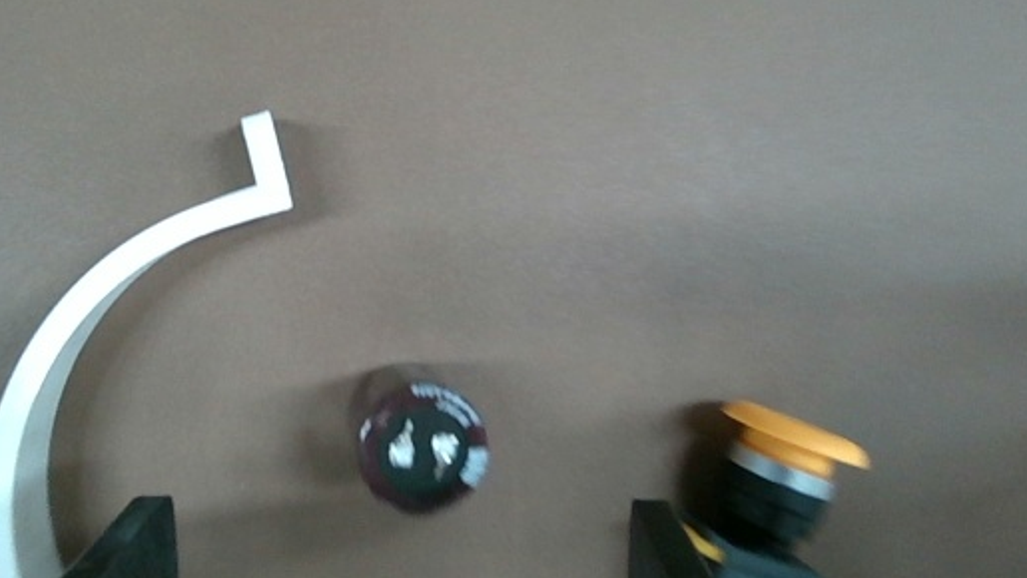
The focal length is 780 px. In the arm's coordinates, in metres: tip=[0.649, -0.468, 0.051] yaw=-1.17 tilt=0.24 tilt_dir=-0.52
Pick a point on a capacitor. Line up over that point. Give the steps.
Capacitor: at (419, 443)
Where the gripper would land: (378, 483)
Gap right in the image ~ 0.005 m
Gap up in the image ~ 0.020 m
Image right, in the arm's axes = (cos(yaw), sin(yaw)) = (cos(-1.17), sin(-1.17)) = (0.390, -0.921)
Image up, in the arm's axes = (-sin(yaw), cos(yaw)) = (0.921, 0.390)
Move = gap right * image right + gap up * image up = 0.005 * (0.390, -0.921) + 0.020 * (0.921, 0.390) = (0.020, 0.003) m
New position = tip + move = (0.649, -0.468) + (0.020, 0.003) = (0.669, -0.465) m
Length of the move = sqrt(0.020**2 + 0.003**2) = 0.02022 m
Lined up to begin with (within 0.02 m)? 0.02022 >= 0.02, so no
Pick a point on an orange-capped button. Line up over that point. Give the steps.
Orange-capped button: at (778, 485)
Where the gripper would land: (378, 483)
Gap right in the image ~ 0.110 m
Gap up in the image ~ -0.002 m
Image right, in the arm's axes = (cos(yaw), sin(yaw)) = (cos(-1.17), sin(-1.17)) = (0.390, -0.921)
Image up, in the arm's axes = (-sin(yaw), cos(yaw)) = (0.921, 0.390)
Move = gap right * image right + gap up * image up = 0.110 * (0.390, -0.921) + (-0.002) * (0.921, 0.390) = (0.041, -0.102) m
New position = tip + move = (0.649, -0.468) + (0.041, -0.102) = (0.690, -0.570) m
Length of the move = sqrt(0.041**2 + (-0.102)**2) = 0.110 m
Lined up to begin with (within 0.02 m)? 0.110 >= 0.02, so no
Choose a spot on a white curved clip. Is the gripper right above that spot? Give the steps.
White curved clip: at (68, 343)
Where the gripper would land: (378, 483)
Gap right in the image ~ -0.075 m
Gap up in the image ~ 0.043 m
Image right, in the arm's axes = (cos(yaw), sin(yaw)) = (cos(-1.17), sin(-1.17)) = (0.390, -0.921)
Image up, in the arm's axes = (-sin(yaw), cos(yaw)) = (0.921, 0.390)
Move = gap right * image right + gap up * image up = -0.075 * (0.390, -0.921) + 0.043 * (0.921, 0.390) = (0.010, 0.086) m
New position = tip + move = (0.649, -0.468) + (0.010, 0.086) = (0.659, -0.382) m
Length of the move = sqrt(0.010**2 + 0.086**2) = 0.087 m
Lined up (within 0.02 m)? 0.087 >= 0.02, so no
